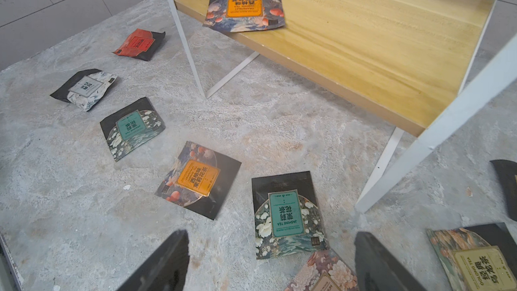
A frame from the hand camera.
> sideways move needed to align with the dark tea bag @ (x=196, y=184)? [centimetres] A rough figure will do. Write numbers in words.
Left: ten centimetres
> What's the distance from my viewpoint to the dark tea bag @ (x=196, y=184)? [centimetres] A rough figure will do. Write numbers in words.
Thirty centimetres
